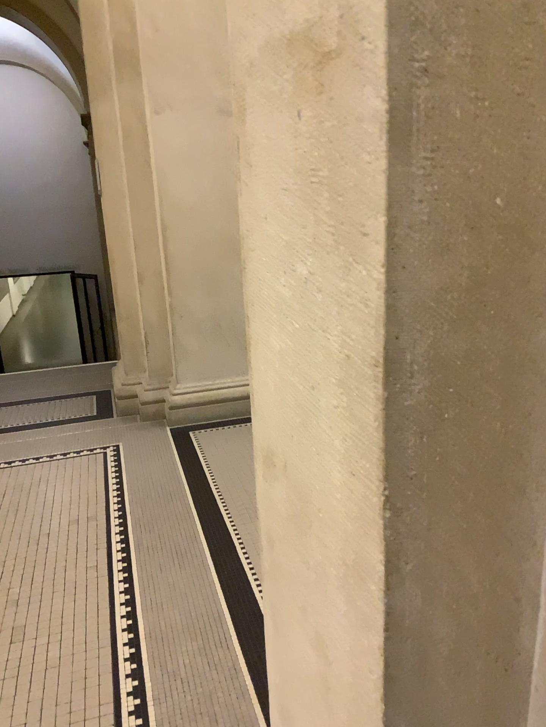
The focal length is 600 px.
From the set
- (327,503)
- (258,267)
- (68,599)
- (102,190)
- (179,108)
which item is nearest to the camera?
(327,503)

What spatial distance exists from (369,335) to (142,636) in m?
2.06

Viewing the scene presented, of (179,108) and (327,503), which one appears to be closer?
(327,503)

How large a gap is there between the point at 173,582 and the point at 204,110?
112 inches

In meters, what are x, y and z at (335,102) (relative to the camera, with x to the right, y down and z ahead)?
(0.06, -0.23, 0.55)

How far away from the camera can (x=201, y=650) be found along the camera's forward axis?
7.00ft

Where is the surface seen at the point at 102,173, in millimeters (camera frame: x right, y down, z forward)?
(-1162, -1252, 4148)

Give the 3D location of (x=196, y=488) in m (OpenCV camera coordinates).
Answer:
(-0.41, 0.73, 3.31)

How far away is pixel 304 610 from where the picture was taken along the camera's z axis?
2.88 feet

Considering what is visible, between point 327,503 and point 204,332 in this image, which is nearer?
point 327,503

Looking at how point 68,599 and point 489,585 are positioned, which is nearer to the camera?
point 489,585

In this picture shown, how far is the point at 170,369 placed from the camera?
4.31m

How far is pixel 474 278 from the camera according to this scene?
1.74 ft

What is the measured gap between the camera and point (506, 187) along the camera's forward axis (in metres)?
0.52

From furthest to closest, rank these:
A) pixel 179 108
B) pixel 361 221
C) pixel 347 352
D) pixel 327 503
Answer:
1. pixel 179 108
2. pixel 327 503
3. pixel 347 352
4. pixel 361 221

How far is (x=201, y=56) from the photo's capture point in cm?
375

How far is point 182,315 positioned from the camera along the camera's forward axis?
4.19m

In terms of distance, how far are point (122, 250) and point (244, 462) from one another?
5.79ft

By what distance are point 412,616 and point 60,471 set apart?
335 centimetres

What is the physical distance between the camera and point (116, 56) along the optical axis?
3.88m

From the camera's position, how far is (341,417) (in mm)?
643

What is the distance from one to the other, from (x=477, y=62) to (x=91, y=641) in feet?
7.52

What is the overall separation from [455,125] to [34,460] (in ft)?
12.4
